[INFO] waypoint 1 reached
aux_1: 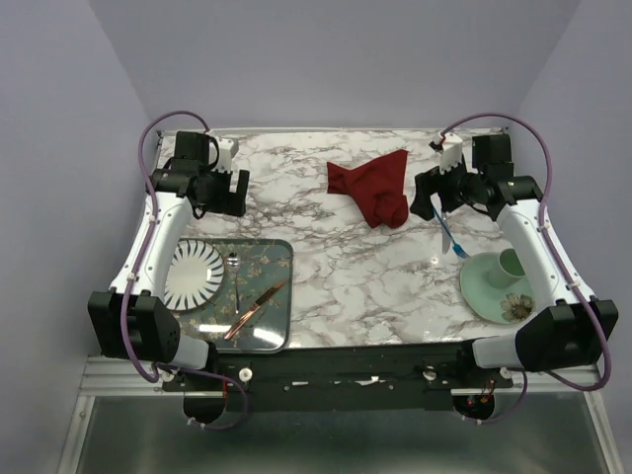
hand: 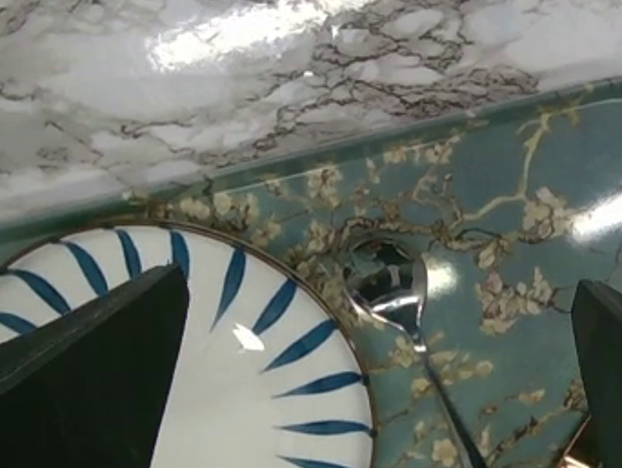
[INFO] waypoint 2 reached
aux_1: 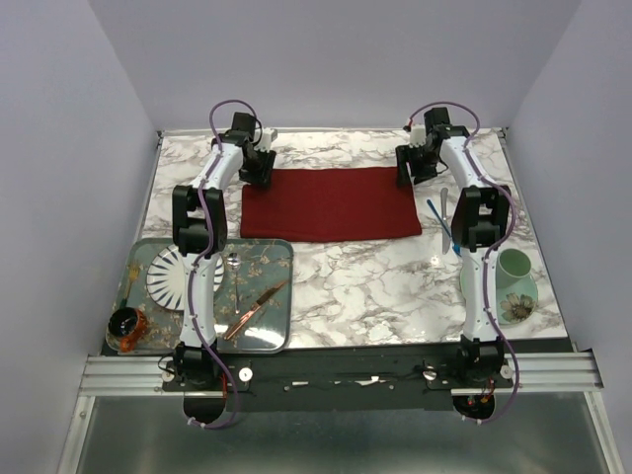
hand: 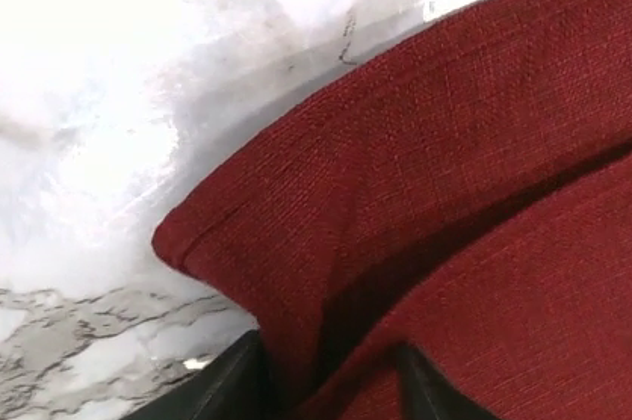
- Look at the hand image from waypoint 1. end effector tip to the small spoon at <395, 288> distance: 16.0 cm.
